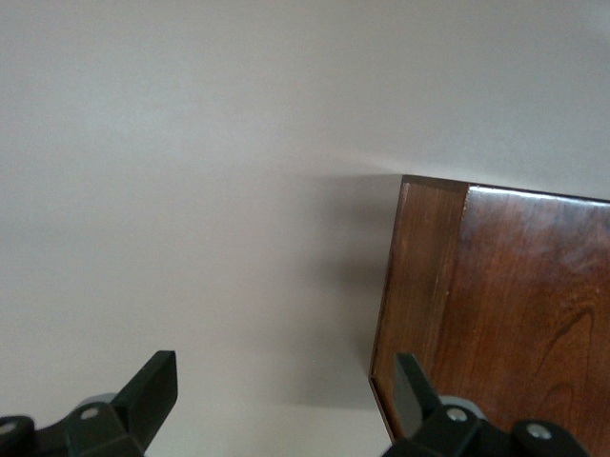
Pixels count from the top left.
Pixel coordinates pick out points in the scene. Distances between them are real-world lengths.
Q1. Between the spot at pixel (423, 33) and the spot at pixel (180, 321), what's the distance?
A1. 0.571 m

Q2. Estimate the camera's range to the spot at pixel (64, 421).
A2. 0.106 m

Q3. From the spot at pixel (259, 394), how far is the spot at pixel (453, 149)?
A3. 0.507 m

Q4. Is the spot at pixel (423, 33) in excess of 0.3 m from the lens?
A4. yes

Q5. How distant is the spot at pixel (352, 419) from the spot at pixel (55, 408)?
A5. 0.499 m

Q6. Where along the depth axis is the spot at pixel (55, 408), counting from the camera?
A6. 0.610 m

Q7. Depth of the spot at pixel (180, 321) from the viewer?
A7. 0.591 m

